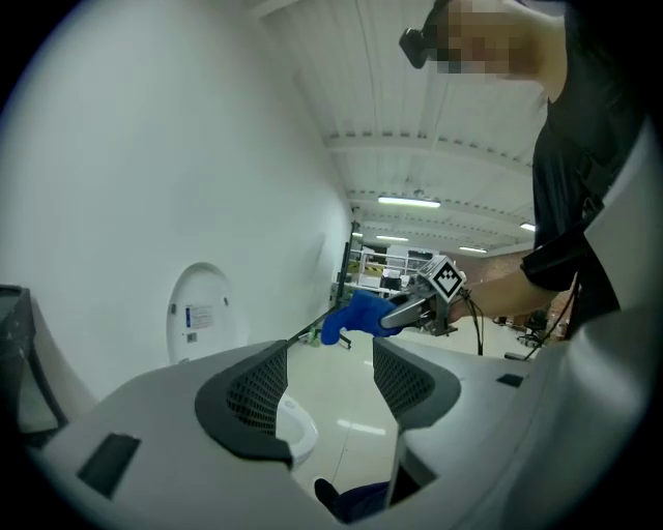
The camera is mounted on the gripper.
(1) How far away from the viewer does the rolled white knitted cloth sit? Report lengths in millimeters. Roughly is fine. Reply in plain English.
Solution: I don't see any rolled white knitted cloth in this image.
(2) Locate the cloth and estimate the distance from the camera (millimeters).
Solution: (x=353, y=314), 300 mm
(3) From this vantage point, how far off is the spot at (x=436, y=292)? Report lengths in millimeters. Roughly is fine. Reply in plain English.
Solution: 267 mm.
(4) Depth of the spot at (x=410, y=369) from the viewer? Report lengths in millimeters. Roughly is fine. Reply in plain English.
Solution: Estimated at 59 mm.
